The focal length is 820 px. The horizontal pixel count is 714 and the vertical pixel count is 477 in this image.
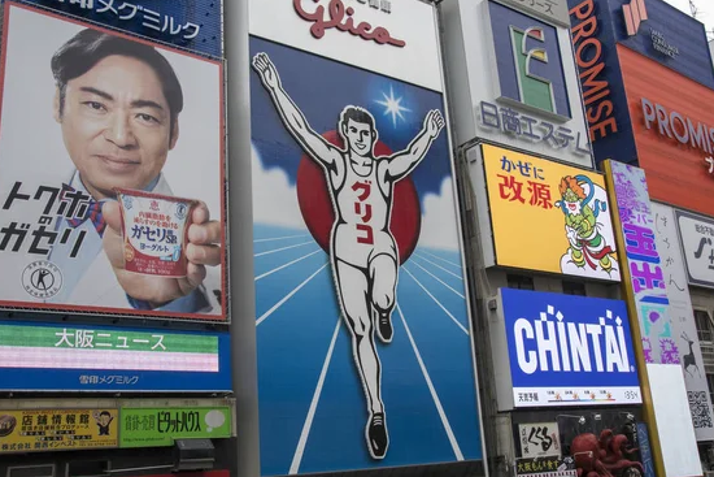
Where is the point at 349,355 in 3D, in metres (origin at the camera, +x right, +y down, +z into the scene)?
(-0.18, 2.91, 20.33)

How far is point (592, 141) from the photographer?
33.6 meters

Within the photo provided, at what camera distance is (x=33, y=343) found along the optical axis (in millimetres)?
15676

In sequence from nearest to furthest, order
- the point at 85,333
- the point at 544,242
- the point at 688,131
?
the point at 85,333
the point at 544,242
the point at 688,131

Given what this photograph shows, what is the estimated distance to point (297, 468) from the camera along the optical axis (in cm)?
1840

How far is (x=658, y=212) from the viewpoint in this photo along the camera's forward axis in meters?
30.8

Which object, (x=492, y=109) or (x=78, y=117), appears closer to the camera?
(x=78, y=117)

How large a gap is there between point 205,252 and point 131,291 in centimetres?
208

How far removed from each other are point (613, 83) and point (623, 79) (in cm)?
42

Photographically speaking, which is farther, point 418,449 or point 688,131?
point 688,131

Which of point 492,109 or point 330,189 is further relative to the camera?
point 492,109

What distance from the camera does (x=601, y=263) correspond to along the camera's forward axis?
2722cm

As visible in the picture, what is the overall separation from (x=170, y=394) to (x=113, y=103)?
22.0ft

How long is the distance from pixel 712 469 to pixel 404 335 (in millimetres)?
13754

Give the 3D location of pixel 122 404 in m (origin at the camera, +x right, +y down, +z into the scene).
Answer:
(-4.68, 3.32, 16.28)

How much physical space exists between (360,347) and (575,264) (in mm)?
9231

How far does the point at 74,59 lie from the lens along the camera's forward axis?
18248 mm

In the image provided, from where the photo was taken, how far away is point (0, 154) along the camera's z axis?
53.8 ft

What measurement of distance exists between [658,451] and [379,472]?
34.7ft

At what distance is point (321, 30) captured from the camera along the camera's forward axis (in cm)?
2329

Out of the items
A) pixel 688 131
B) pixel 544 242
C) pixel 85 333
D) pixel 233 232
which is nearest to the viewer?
pixel 85 333

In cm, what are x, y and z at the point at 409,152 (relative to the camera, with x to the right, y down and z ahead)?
(153, -250, 2388)

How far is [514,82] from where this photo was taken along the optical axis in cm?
2802
